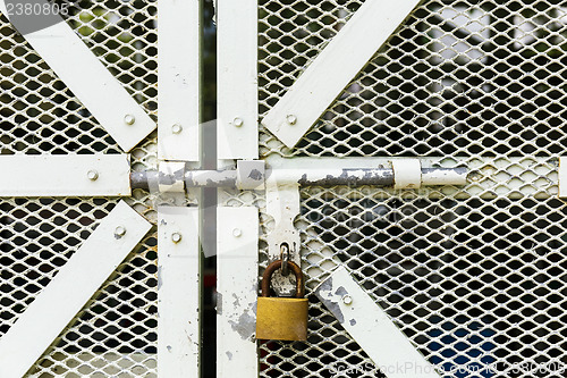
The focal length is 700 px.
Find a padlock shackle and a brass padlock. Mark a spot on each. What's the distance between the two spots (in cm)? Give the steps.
Padlock shackle: pixel (278, 266), depth ≈ 63.1 cm
Brass padlock: pixel (281, 309), depth ≈ 61.5 cm
Difference in the image plane ≈ 3.7 cm
Depth difference = 63.1 - 61.5 = 1.6 cm
Straight-line distance = √(difference in the image plane² + depth difference²) = √(3.7² + 1.6²) = 4.0 cm
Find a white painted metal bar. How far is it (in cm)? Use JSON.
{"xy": [237, 291], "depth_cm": 65.1}
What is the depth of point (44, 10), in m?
0.659
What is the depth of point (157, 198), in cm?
65.5
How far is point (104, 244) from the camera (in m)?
0.653
